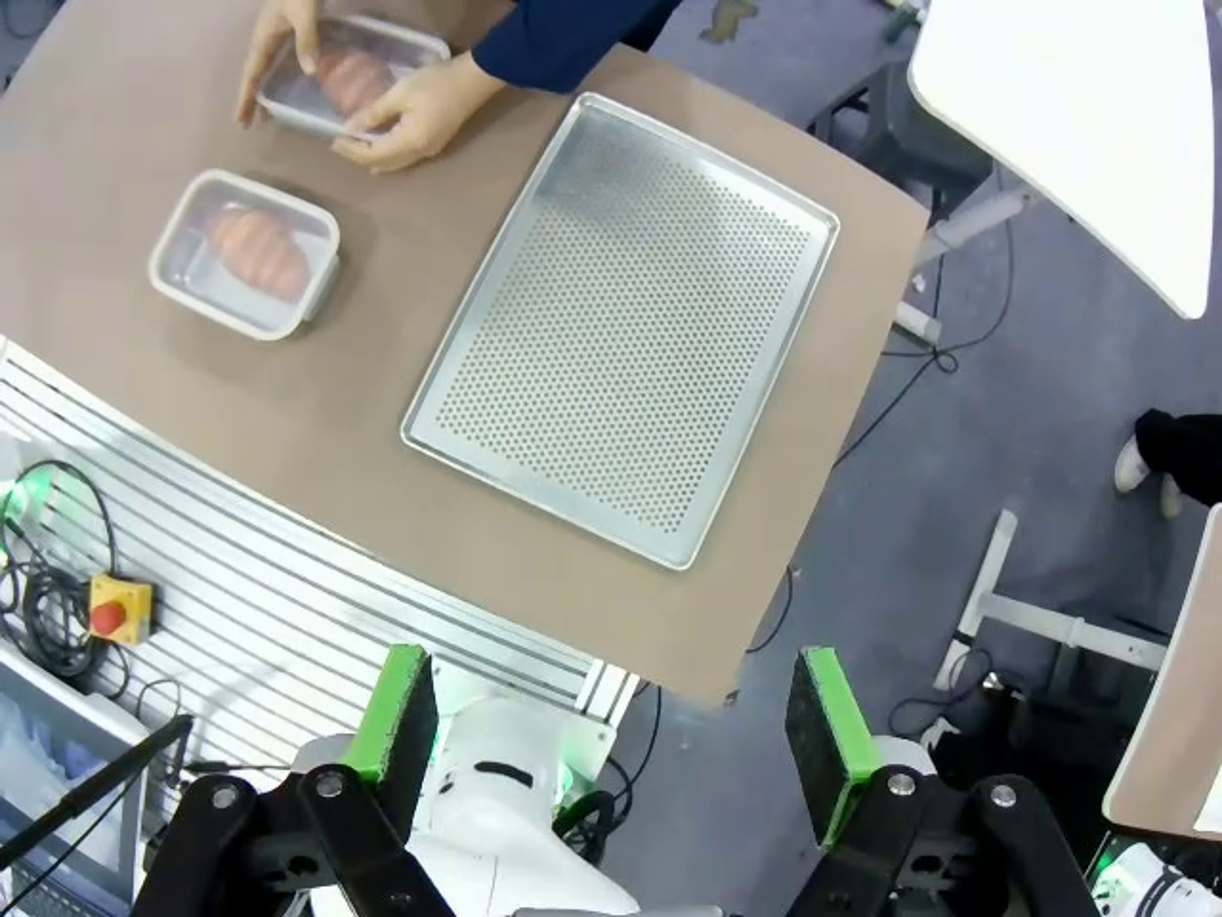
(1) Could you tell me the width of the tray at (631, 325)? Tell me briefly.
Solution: About 30.9 cm, judging by the image.
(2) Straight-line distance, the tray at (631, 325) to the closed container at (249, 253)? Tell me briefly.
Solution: About 38.6 cm, straight-line.
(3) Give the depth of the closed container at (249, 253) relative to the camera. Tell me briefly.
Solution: Somewhere near 58.6 cm.
